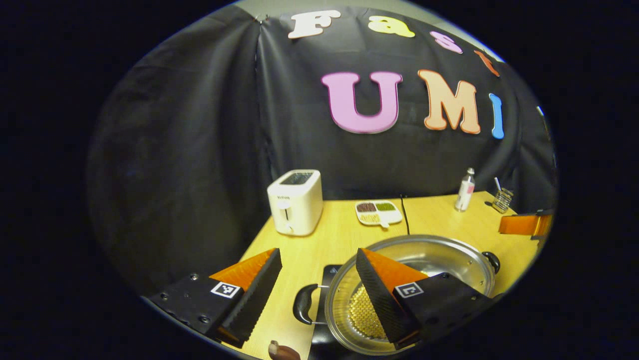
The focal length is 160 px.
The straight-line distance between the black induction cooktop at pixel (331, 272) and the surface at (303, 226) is 7 inches.
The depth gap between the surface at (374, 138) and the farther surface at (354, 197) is 5 inches.
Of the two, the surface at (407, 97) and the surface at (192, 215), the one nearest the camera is the surface at (192, 215).
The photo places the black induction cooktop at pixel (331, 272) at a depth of 10 inches.
